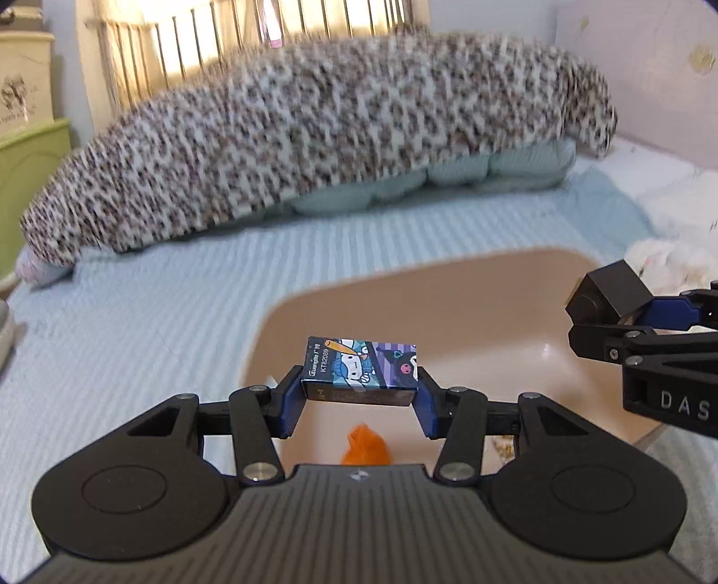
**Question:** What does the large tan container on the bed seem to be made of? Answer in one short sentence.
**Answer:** It seems to be made of smooth plastic.

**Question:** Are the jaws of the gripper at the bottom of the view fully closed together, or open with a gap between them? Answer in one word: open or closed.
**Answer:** Open

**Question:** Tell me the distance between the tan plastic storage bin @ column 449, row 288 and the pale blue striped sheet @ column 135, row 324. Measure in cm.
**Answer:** About 45.8 cm

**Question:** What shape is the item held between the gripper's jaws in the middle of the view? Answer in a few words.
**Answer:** A flat rectangular box.

